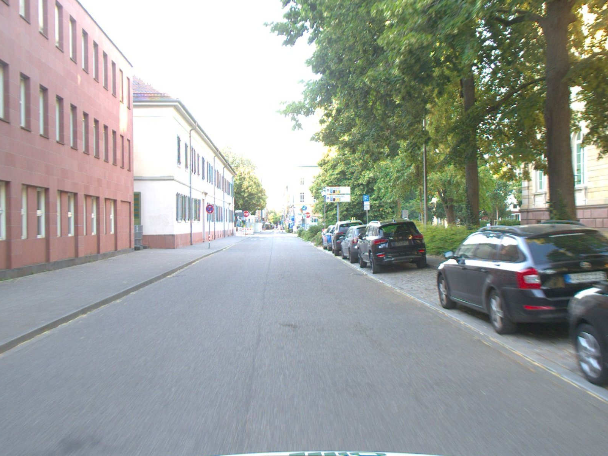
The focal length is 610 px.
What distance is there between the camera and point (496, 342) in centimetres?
821

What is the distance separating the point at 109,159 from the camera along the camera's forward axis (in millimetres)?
27202

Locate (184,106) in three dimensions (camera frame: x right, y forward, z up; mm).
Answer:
(-7319, 37526, 7079)

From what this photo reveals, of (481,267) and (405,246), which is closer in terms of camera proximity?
(481,267)

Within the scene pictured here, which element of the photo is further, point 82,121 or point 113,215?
point 113,215

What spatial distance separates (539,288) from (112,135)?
77.3ft

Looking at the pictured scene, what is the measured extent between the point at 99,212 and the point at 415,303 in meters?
17.2

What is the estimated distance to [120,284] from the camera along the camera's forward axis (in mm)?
15644

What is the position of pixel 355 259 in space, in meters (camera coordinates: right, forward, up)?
(2.13, 25.23, -1.24)

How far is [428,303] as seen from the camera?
40.3 ft

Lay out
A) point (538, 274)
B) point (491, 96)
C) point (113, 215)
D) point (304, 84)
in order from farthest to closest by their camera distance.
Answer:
point (113, 215) → point (491, 96) → point (304, 84) → point (538, 274)

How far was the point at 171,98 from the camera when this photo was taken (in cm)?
3636

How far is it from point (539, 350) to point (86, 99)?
67.7 feet

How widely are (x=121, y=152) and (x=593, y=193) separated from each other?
2585 cm

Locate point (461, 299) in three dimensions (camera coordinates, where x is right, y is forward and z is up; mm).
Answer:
(2688, 10498, -1161)

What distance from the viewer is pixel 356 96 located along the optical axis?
17.6m

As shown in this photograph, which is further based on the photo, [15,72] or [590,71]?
[15,72]

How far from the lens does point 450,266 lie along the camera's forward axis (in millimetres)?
11106

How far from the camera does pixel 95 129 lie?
25.5m

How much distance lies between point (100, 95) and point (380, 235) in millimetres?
13621

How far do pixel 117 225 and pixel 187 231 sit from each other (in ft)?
42.1

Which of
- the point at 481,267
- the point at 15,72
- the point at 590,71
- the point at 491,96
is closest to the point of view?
the point at 481,267

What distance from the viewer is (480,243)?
9.71 metres
